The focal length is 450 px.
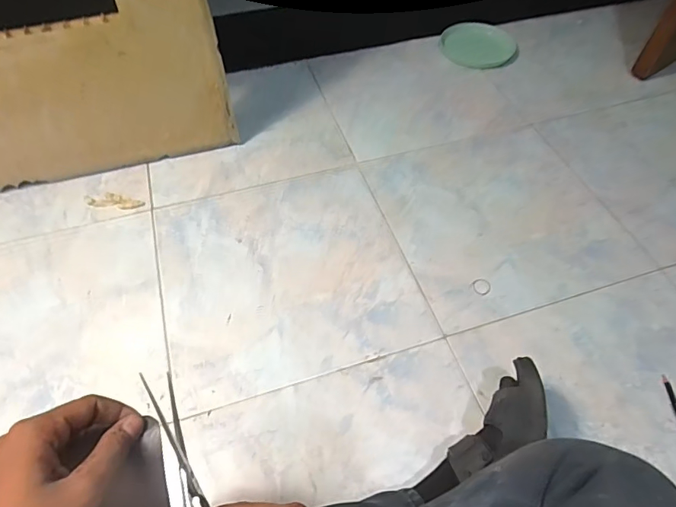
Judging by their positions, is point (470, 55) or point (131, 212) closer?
point (131, 212)

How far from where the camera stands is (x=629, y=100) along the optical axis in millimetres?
985

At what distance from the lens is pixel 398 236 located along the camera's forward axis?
78.5 centimetres

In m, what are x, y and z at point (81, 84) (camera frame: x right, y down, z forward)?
(-0.419, -0.276, 0.737)

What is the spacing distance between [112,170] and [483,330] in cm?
73.1

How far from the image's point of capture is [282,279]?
73.5 cm

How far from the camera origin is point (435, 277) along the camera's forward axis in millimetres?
736

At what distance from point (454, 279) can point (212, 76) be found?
0.55 metres

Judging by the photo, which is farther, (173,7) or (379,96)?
(379,96)

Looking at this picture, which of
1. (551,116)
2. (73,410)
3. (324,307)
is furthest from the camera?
(551,116)

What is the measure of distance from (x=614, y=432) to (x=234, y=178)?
726mm

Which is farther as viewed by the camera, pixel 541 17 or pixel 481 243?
pixel 541 17

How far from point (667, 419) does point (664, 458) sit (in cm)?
6.8

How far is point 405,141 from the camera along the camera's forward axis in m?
0.92

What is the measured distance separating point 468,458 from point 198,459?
0.33 m

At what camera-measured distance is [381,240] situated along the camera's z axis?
2.559ft

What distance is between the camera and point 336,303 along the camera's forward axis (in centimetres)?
70.9

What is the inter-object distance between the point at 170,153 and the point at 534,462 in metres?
0.80

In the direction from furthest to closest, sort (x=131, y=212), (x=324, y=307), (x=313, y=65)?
1. (x=313, y=65)
2. (x=131, y=212)
3. (x=324, y=307)

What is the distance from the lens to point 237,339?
2.223 feet

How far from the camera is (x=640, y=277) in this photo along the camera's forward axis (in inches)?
29.19

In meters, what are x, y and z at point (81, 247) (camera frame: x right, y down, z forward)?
(-0.435, -0.011, 0.768)

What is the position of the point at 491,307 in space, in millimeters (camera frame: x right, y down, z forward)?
(237, 83, 700)
